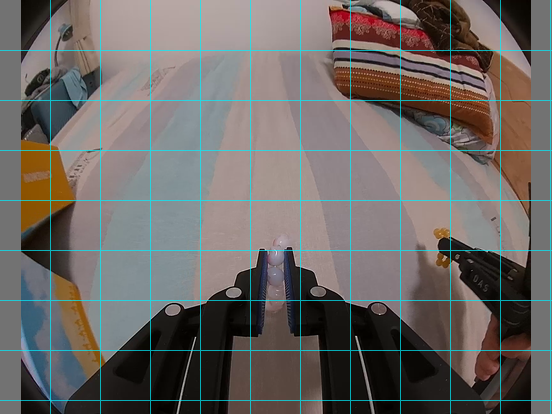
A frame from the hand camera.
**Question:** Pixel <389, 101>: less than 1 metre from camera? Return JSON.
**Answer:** {"value": true}

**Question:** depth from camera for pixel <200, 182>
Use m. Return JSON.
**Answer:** {"value_m": 0.269}

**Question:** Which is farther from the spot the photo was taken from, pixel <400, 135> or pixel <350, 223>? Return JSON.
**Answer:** {"value": "pixel <400, 135>"}

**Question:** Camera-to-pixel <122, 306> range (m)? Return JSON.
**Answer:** {"value_m": 0.149}

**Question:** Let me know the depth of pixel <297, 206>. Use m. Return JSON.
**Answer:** {"value_m": 0.252}

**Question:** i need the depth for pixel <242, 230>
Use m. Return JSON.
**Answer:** {"value_m": 0.225}

